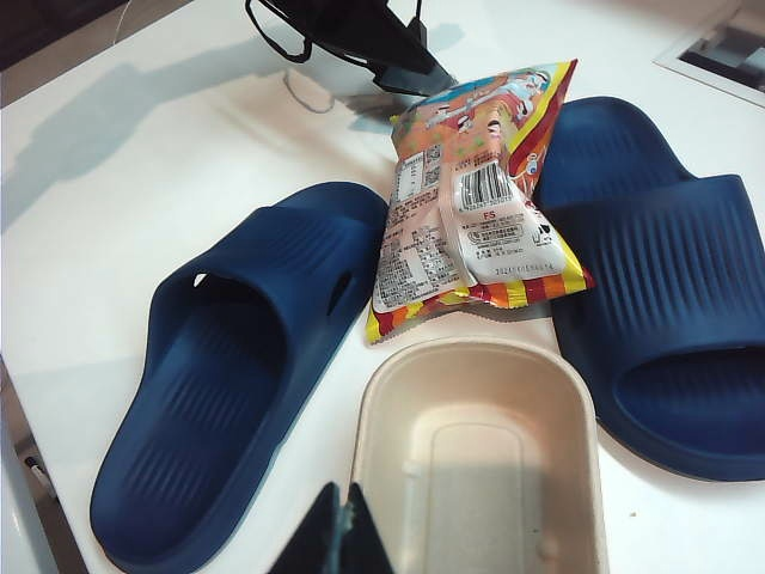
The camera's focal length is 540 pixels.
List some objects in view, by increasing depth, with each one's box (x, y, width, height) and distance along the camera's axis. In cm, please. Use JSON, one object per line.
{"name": "blue slipper", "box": [536, 97, 229, 384], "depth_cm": 27.2}
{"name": "beige paper container", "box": [353, 337, 254, 237], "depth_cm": 30.6}
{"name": "blue slipper", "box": [91, 183, 295, 391], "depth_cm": 35.9}

